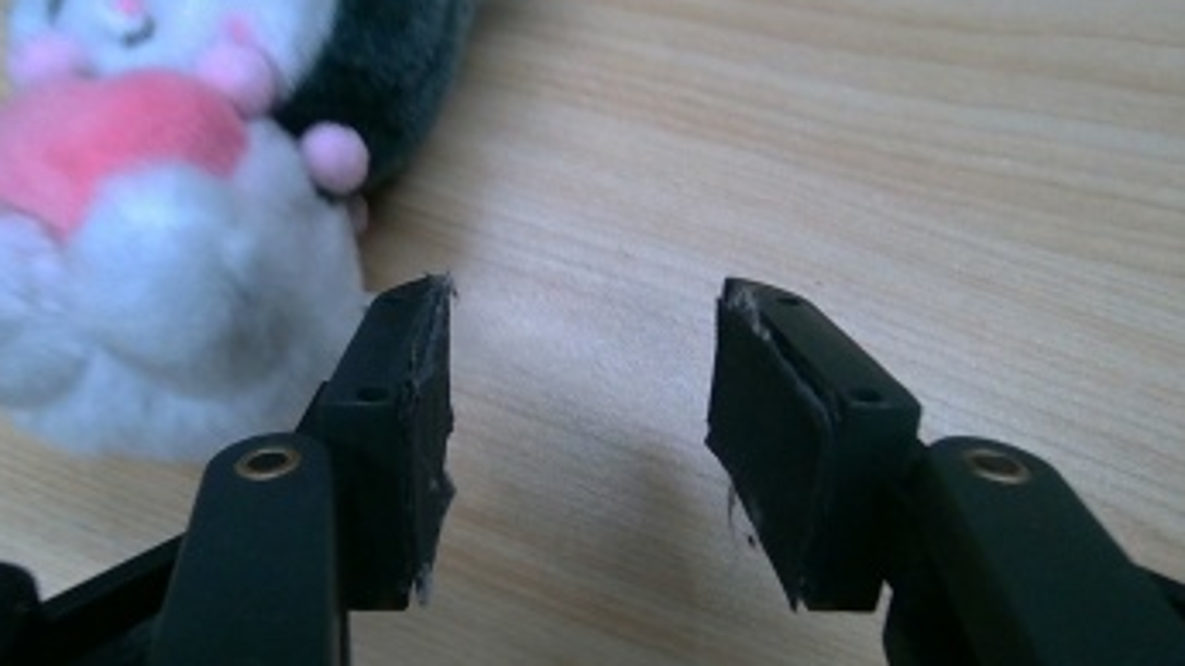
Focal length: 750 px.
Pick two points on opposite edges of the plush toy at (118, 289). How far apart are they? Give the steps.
Real size ≈ 5.1 cm
Opposite edges: (47, 438), (217, 82)
Size in pixels = √((217 - 47)² + (438 - 82)²) = 395 px
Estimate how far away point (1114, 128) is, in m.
0.150
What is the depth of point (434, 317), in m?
0.090
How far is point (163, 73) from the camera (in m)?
0.094
